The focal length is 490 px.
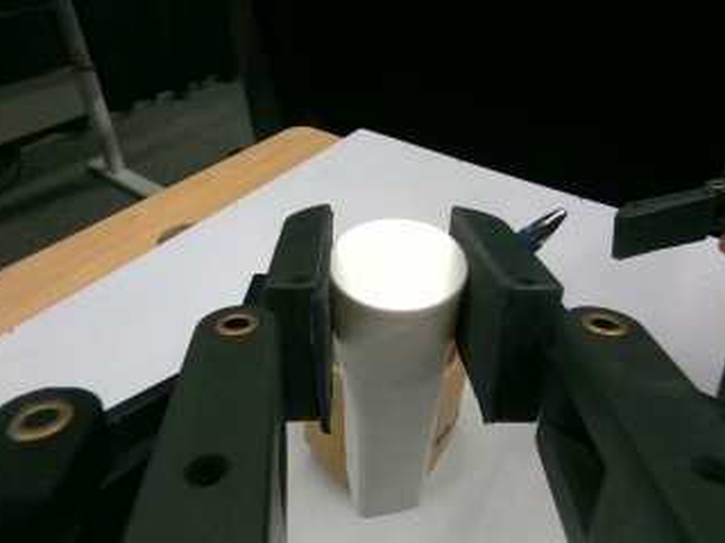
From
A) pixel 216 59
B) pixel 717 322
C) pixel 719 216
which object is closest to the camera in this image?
pixel 719 216

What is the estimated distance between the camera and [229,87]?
2470 mm

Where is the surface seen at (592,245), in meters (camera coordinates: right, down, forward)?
(0.187, -0.021, 0.402)

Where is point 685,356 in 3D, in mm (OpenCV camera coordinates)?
(205, 54, 313)

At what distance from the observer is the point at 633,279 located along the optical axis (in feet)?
1.21

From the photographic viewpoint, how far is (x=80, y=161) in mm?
1855

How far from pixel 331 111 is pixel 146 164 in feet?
3.13

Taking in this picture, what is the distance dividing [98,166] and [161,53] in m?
0.75

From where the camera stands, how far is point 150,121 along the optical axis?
2155mm

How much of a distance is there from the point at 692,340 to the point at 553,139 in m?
0.57

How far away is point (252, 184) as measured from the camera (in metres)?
0.50

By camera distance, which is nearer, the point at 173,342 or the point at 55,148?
the point at 173,342

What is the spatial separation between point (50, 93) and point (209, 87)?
105.4 centimetres

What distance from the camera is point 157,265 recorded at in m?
0.37

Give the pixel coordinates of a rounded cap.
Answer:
[395,363]

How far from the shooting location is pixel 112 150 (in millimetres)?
1655

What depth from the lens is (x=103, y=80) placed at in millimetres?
2050

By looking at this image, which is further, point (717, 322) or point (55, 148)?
point (55, 148)
